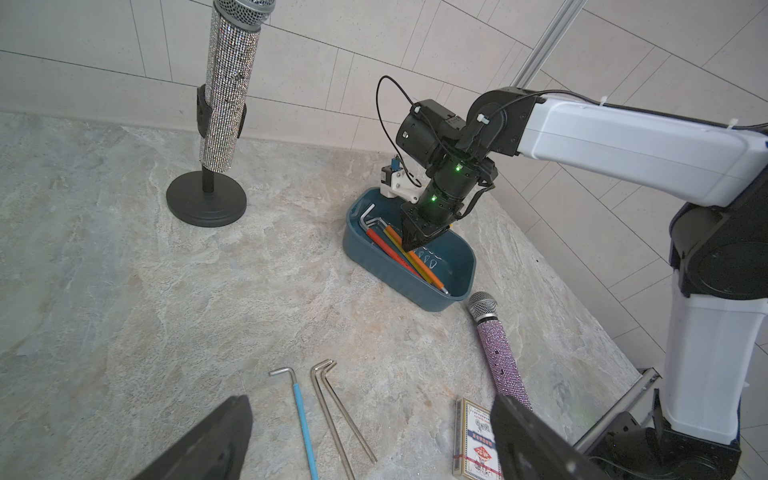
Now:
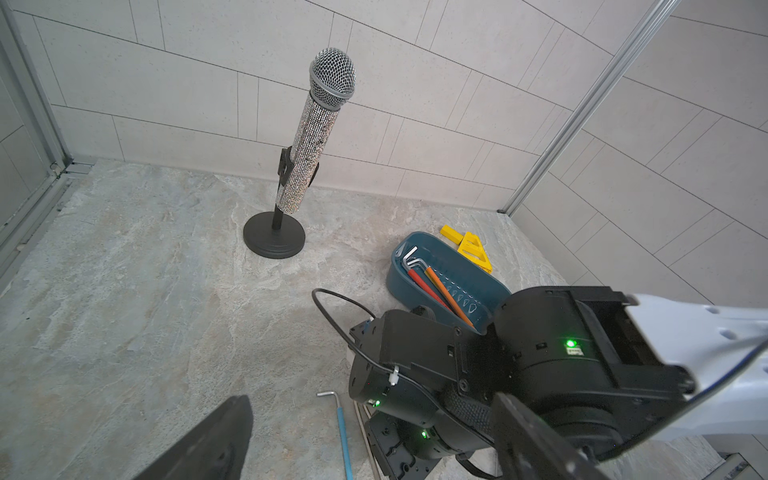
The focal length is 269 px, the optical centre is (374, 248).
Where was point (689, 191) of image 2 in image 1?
hidden
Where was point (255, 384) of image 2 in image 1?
[195, 372]
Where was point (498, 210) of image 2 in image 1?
hidden
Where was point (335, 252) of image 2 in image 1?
[284, 215]
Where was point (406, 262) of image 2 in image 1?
[364, 221]
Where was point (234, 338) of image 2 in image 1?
[164, 324]
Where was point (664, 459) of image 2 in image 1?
[598, 381]
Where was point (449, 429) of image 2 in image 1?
moved
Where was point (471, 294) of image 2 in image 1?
[431, 250]
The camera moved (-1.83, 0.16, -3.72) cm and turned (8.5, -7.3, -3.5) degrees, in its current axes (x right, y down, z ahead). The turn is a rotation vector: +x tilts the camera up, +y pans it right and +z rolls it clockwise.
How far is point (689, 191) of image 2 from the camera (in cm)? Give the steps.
Same point in image 1: hidden, so can't triangulate
Estimated depth ≈ 56.2 cm
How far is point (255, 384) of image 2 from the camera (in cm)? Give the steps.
Same point in image 1: (195, 372)
Lens distortion: small, but non-square pixels can throw off triangulation
Estimated depth ≈ 32.2 cm
